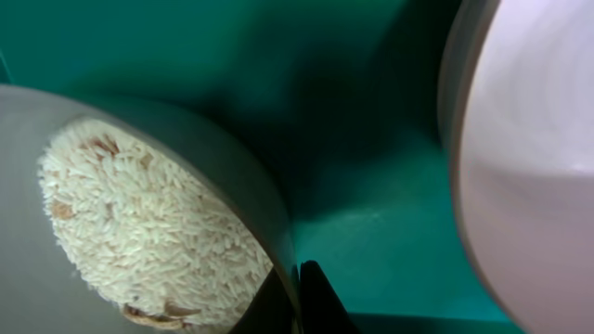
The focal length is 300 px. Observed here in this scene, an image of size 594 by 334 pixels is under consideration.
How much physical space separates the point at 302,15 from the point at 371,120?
0.039 m

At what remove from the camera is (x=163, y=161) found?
0.106 metres

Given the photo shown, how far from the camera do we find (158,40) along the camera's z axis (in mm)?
95

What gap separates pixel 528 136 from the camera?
88 millimetres

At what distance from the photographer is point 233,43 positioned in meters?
0.093

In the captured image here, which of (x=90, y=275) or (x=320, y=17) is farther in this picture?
(x=90, y=275)

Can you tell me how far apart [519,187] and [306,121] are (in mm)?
70

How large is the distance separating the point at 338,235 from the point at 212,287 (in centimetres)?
5.5

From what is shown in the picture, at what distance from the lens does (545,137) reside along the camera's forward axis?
88 mm

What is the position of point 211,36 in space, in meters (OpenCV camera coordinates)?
(-0.027, -0.041, 0.093)

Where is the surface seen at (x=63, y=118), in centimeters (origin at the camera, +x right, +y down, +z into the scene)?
(-7.7, -1.6, 9.7)

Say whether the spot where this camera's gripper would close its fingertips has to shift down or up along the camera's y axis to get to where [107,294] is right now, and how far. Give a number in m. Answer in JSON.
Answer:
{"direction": "down", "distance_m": 0.021}

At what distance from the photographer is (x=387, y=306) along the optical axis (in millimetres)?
130

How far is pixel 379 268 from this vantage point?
0.401 ft

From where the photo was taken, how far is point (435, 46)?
88mm

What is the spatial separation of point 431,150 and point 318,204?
4.4 cm

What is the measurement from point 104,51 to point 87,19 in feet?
0.033

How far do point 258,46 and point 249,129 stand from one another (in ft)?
0.089

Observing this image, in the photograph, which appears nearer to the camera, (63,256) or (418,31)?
(418,31)

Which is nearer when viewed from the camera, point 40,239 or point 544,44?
point 544,44

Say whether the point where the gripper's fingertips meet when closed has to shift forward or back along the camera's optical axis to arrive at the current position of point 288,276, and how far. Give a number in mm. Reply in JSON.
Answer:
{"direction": "back", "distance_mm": 19}

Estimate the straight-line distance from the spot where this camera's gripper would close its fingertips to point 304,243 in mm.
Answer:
27

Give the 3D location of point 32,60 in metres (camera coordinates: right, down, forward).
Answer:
(-0.092, -0.037, 0.104)

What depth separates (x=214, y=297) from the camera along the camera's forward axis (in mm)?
122

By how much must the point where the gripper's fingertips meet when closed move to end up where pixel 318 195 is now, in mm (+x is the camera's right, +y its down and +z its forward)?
(9, -24, 17)
